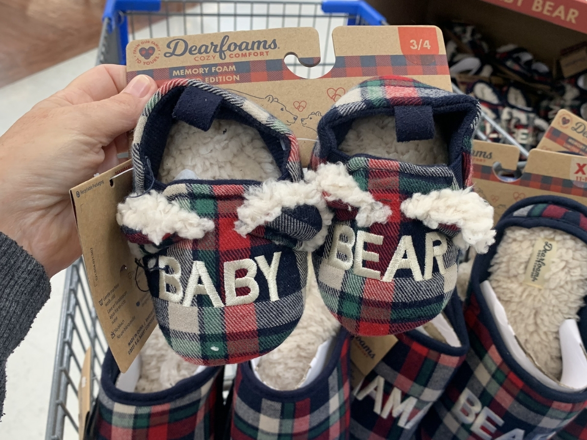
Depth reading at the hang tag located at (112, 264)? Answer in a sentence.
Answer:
Along the camera's viewing axis, the hang tag located at (112, 264) is 27 cm out.
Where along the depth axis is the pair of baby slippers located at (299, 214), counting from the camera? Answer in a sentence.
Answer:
Along the camera's viewing axis, the pair of baby slippers located at (299, 214) is 25 cm out.
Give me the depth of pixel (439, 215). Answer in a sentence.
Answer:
The camera is separated from pixel (439, 215) by 24 cm.
